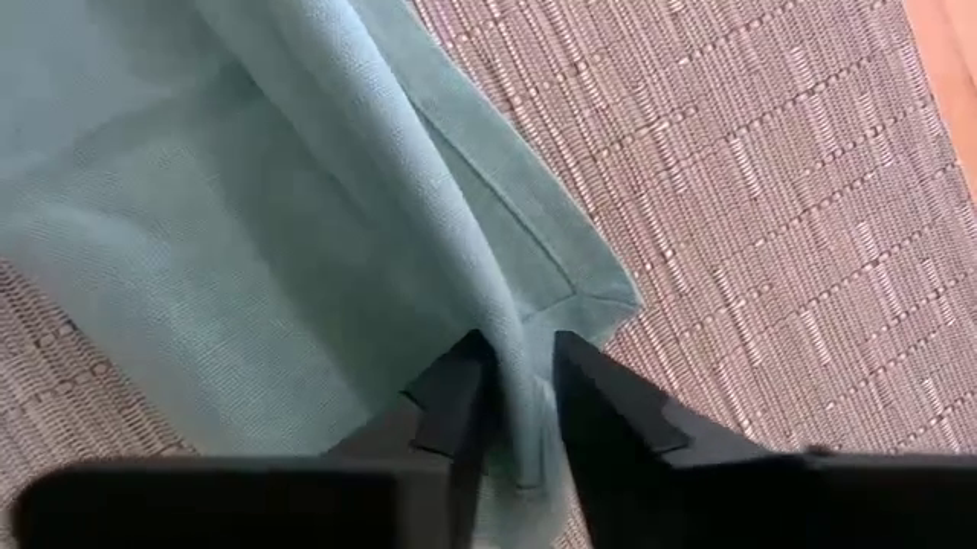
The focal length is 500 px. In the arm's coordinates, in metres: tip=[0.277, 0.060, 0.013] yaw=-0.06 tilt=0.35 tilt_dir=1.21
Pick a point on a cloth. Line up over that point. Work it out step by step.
Cloth: at (286, 212)
Spot straight below the gripper: (537, 361)
Offset right in the image ≈ -0.056 m
Offset up in the image ≈ 0.033 m
Image right, in the arm's axes = (cos(yaw), sin(yaw)) = (cos(-0.06), sin(-0.06)) = (0.998, -0.060)
Image up, in the arm's axes = (-sin(yaw), cos(yaw)) = (0.060, 0.998)
Move = offset right × image right + offset up × image up = -0.056 × (0.998, -0.060) + 0.033 × (0.060, 0.998) = (-0.054, 0.036) m
Target = tip + move = (0.277, 0.060) + (-0.054, 0.036) = (0.223, 0.096) m
Length of the move = √((-0.054)² + 0.036²) = 0.065 m
Lined up before the move (within 0.02 m)? 0.065 ≥ 0.02, so no
